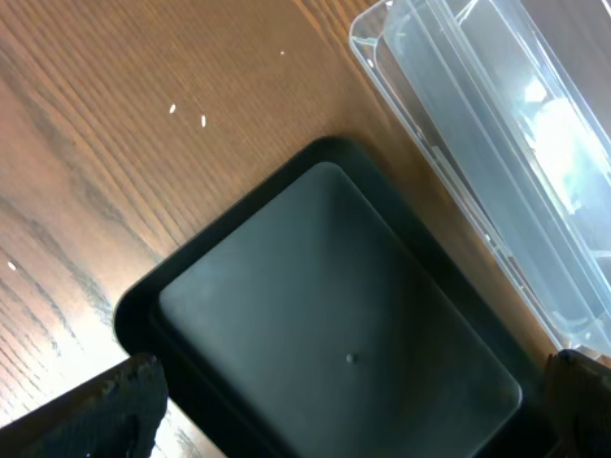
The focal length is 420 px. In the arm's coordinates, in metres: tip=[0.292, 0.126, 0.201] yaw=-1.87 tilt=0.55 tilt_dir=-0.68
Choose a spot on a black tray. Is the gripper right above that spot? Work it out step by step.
Black tray: pixel (328, 340)
Where the gripper would land: (284, 288)
Error right in the image: about 0.031 m
Error up in the image: about -0.037 m
Image right, in the arm's axes = (cos(yaw), sin(yaw)) = (cos(-1.87), sin(-1.87)) = (-0.295, -0.956)
Image up, in the arm's axes = (-sin(yaw), cos(yaw)) = (0.956, -0.295)
Move = error right * image right + error up * image up = 0.031 * (-0.295, -0.956) + (-0.037) * (0.956, -0.295) = (-0.045, -0.019) m
Target = tip + move = (0.292, 0.126) + (-0.045, -0.019) = (0.247, 0.107) m
Distance to move = sqrt((-0.045)^2 + (-0.019)^2) = 0.049 m
Lined up (within 0.02 m)? 0.049 >= 0.02, so no
